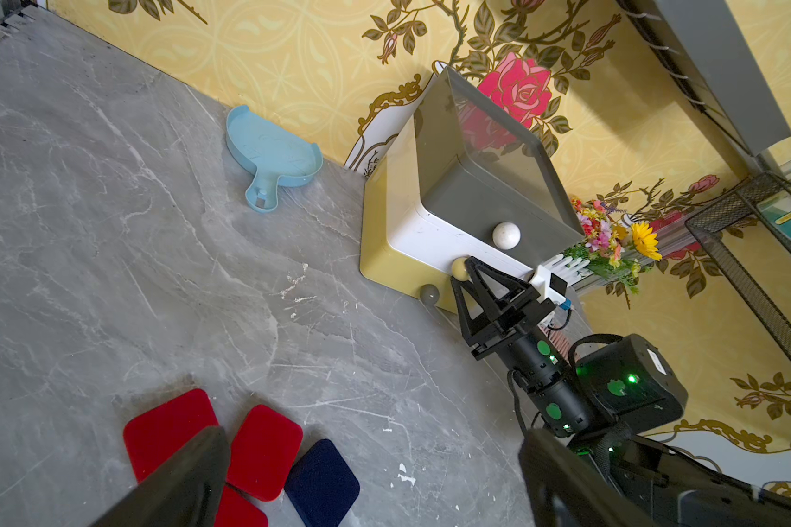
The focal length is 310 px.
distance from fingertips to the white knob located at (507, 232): 305 millimetres
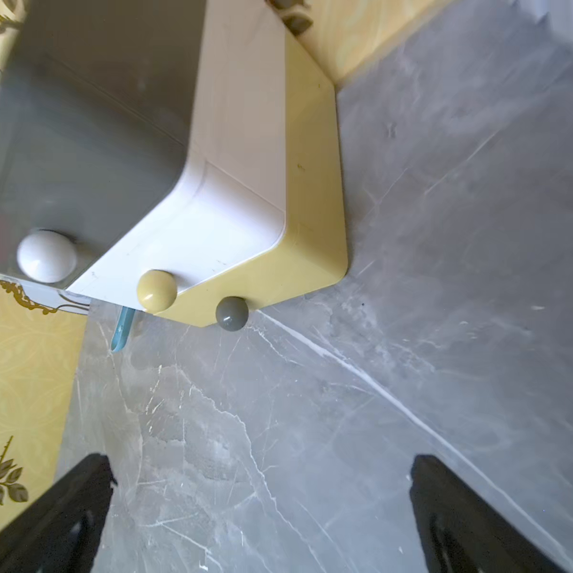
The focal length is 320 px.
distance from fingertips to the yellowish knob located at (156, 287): 151 millimetres
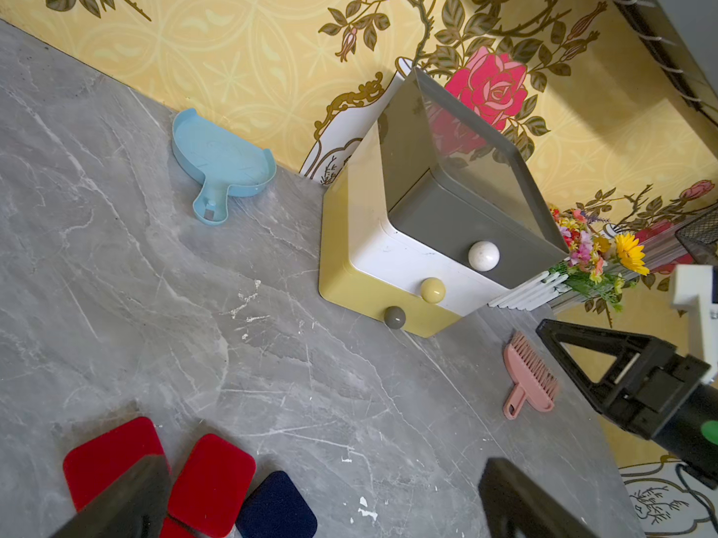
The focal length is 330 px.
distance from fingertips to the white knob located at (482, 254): 302 millimetres
